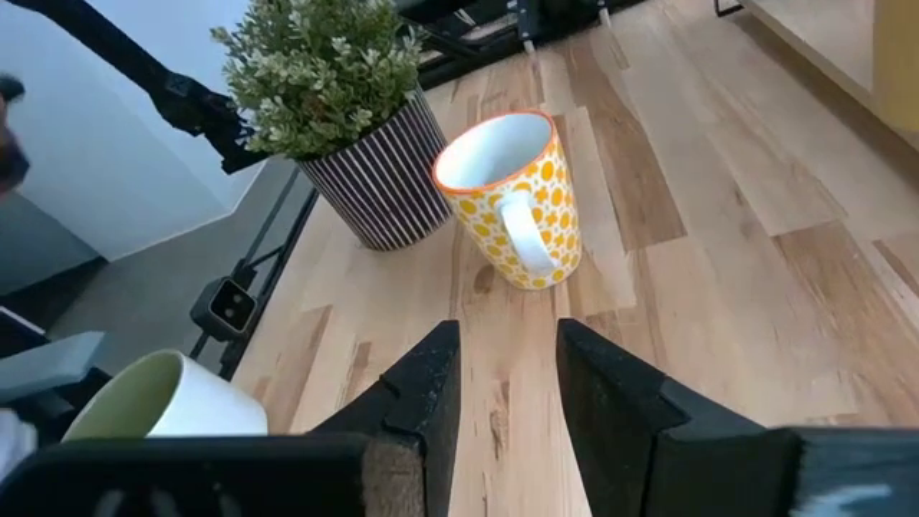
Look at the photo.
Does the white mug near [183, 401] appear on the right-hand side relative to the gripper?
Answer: No
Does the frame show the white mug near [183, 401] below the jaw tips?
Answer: Yes
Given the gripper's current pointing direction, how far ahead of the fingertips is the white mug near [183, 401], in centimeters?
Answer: 14.4 cm
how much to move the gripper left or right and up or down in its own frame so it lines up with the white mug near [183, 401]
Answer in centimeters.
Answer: 19.1 cm left and 13.0 cm down
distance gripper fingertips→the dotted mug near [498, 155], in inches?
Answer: 9.8 in
